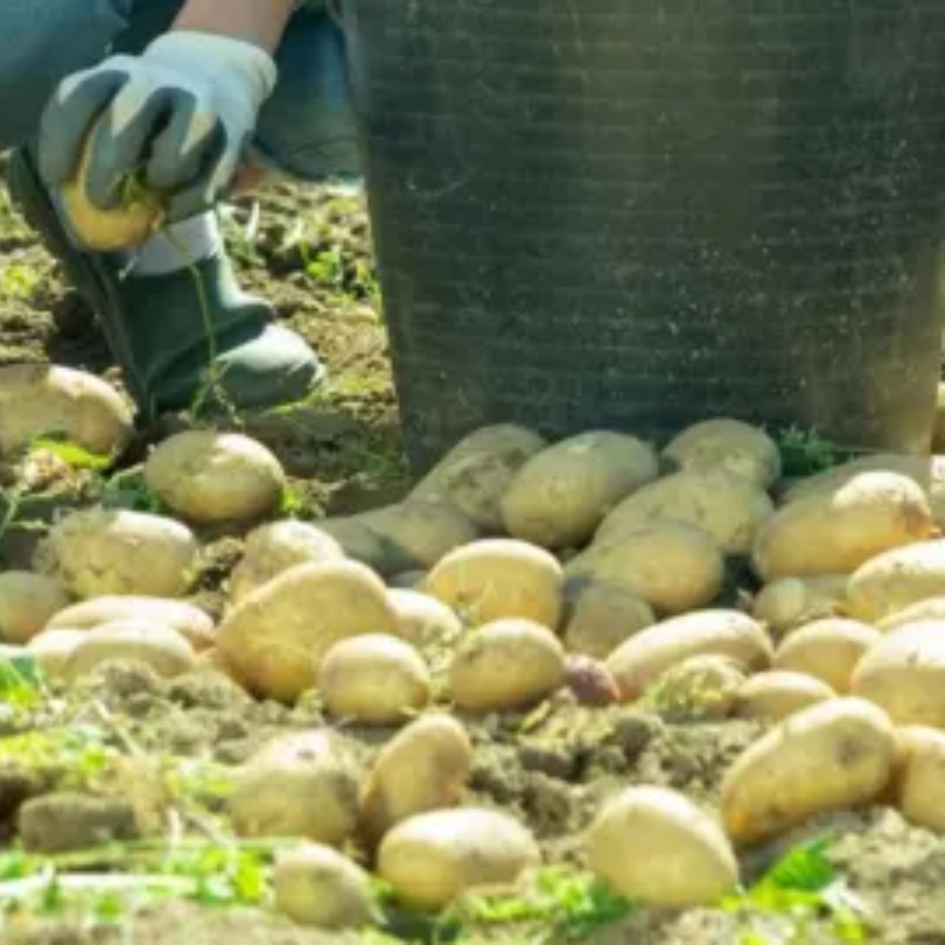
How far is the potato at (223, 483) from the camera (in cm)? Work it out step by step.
Edges: (144, 477), (286, 477)
Physical size ≈ 12.2 cm
Size in the image = 286 − 144 = 142 px
Focal length ≈ 3340 px
Distance from the camera = focal length × physical size / size in the image = 3340 × 12.2 / 142 = 287.0 cm
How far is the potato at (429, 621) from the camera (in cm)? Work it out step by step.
Edges: (387, 591), (456, 636)
Physical size ≈ 6.0 cm
Size in the image = √((456 − 387)² + (636 − 591)²) = 82 px
Distance from the camera = focal length × physical size / size in the image = 3340 × 6.0 / 82 = 244.4 cm
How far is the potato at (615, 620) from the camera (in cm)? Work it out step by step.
Edges: (565, 621), (656, 620)
Physical size ≈ 6.8 cm
Size in the image = √((656 − 565)² + (621 − 620)²) = 91 px
Distance from the camera = focal length × physical size / size in the image = 3340 × 6.8 / 91 = 249.6 cm
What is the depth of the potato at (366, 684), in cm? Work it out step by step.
Edges: (316, 680), (431, 680)
Physical size ≈ 7.8 cm
Size in the image = 431 − 316 = 115 px
Distance from the camera = focal length × physical size / size in the image = 3340 × 7.8 / 115 = 226.5 cm
